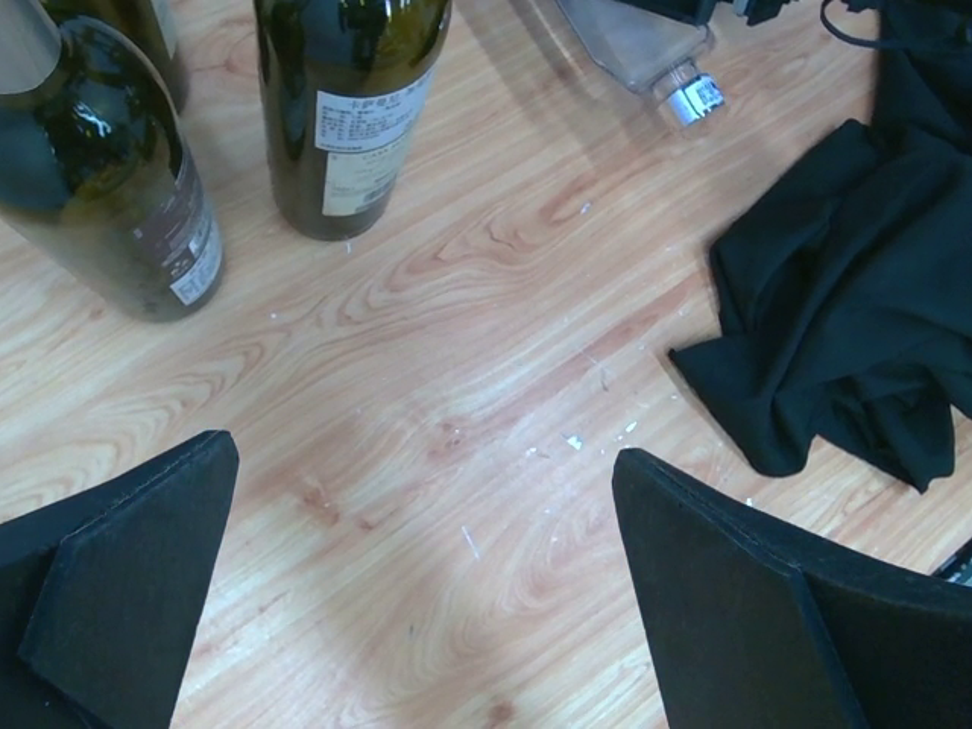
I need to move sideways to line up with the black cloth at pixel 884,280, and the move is 0.277 m right.
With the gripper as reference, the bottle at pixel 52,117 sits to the left.
